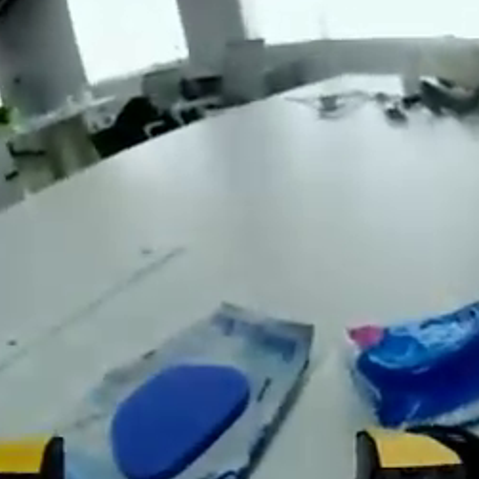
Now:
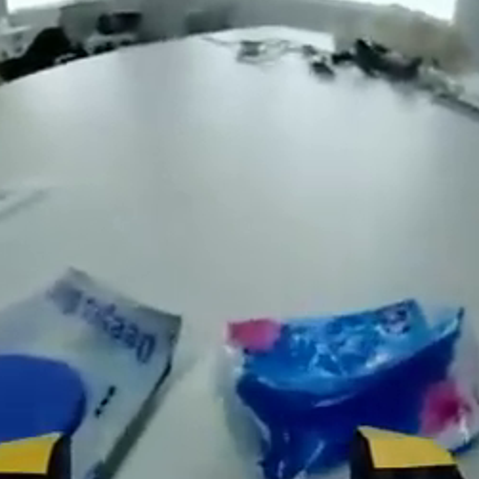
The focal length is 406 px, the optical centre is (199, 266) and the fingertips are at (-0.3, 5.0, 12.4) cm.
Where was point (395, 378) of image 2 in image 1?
[466, 353]
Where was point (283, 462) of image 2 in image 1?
[391, 415]
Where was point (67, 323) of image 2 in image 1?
[230, 341]
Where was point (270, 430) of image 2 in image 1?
[381, 393]
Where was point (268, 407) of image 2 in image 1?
[379, 377]
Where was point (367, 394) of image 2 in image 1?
[447, 363]
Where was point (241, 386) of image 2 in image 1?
[360, 364]
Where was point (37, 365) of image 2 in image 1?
[210, 370]
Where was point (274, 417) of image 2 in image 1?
[384, 384]
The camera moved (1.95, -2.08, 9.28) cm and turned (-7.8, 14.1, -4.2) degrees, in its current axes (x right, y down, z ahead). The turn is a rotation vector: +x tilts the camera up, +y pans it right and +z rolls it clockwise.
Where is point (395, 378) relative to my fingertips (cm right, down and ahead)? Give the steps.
In image 1: (466, 353)
Lens distortion: too large to triangulate
Depth by eye ≈ 17.7 cm
Right of the camera ≈ 9.7 cm
Down from the camera ≈ 5.5 cm
From the fingertips = (right, down, depth) − fingertips = (9.7, 5.5, 17.7) − (-0.3, 5.0, 12.4) = (10.0, 0.5, 5.3) cm
Between the fingers? no
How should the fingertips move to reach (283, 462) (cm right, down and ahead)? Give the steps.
In image 1: (391, 415)
Lens distortion: large, but it has little effect on this depth
Corrected for the turn = (391, 415) rotated by (7.8, -14.1, 4.2) degrees = (267, 355)
Shift in y = 355 − 462 = -107 px
Pixels from centre = 355 − 266 = 89 px
Depth = (focal length × move down − pixels from centre × move ahead) ÷ shift = (406 × (-2.08) − 89 × 9.28) ÷ (-107) = (-844.48 − 825.92) ÷ (-107) = -1670.4 ÷ (-107) = 15.6 cm
Right of the camera ≈ 3.6 cm
Down from the camera ≈ 8.4 cm
From the fingertips = (right, down, depth) − fingertips = (3.6, 8.4, 15.6) − (-0.3, 5.0, 12.4) = (3.9, 3.4, 3.2) cm
Between the fingers? no
